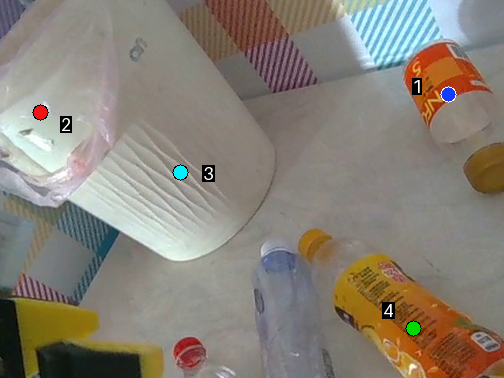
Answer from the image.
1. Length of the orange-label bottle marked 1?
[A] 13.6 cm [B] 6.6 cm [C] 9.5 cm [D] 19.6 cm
[C] 9.5 cm
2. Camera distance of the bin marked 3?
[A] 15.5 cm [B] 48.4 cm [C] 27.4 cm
[B] 48.4 cm
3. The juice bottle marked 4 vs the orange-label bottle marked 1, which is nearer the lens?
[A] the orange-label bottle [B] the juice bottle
[B] the juice bottle
